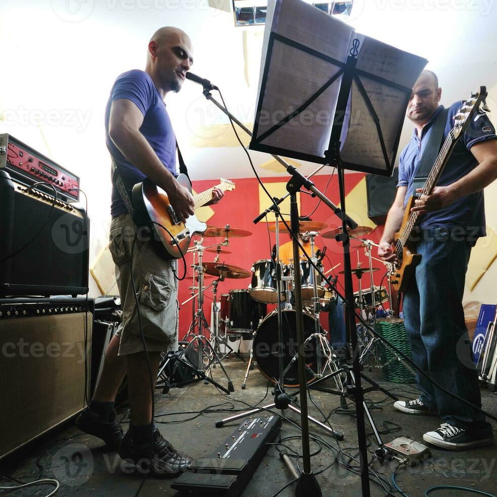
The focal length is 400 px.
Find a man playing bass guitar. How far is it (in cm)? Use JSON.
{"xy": [441, 262], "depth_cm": 167.4}
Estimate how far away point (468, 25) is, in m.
2.676
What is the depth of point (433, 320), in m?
1.680
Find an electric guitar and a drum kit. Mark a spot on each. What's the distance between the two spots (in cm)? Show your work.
Electric guitar: pixel (434, 174), depth ≈ 167.0 cm
Drum kit: pixel (272, 291), depth ≈ 293.0 cm
Gap across the image ≈ 86.7 cm
Depth gap = 293.0 − 167.0 = 126.0 cm
Straight-line distance = √(gap across the image² + depth gap²) = √(86.7² + 126.0²) = 152.9 cm
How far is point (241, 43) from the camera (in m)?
2.833
